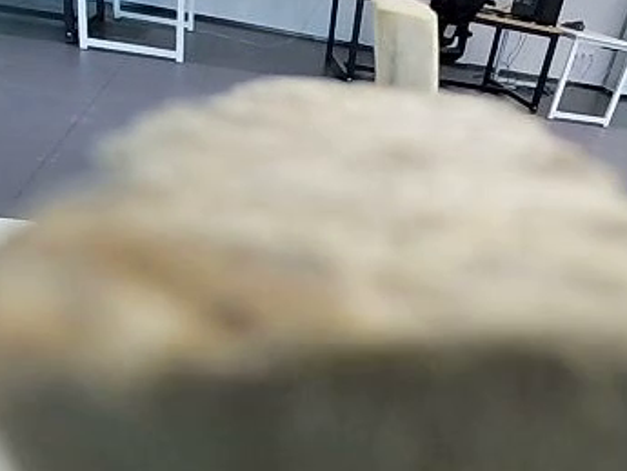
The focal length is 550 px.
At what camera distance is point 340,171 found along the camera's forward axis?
74 mm

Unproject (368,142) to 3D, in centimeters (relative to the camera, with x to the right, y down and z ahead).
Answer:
(0.8, -1.4, 8.2)

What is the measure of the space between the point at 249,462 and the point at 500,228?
0.122 feet

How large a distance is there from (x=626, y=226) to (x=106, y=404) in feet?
0.21

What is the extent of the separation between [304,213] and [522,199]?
1.15 inches

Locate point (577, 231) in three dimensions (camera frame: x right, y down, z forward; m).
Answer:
(0.033, 0.000, 0.065)

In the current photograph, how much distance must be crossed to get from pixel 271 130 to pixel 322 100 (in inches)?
0.63

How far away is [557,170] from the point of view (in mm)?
80

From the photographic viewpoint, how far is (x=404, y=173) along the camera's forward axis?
74mm

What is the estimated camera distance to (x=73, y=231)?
6.4cm

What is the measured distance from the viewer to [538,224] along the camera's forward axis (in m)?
0.07

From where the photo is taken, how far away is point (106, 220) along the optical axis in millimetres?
65

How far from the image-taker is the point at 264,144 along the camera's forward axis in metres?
0.08

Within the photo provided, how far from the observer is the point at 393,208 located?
66 millimetres

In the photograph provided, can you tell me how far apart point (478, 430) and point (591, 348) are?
1.3cm

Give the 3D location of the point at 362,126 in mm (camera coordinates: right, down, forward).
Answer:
(8, -18, 87)

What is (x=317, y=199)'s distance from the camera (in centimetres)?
6.7

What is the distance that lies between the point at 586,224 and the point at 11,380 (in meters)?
0.07
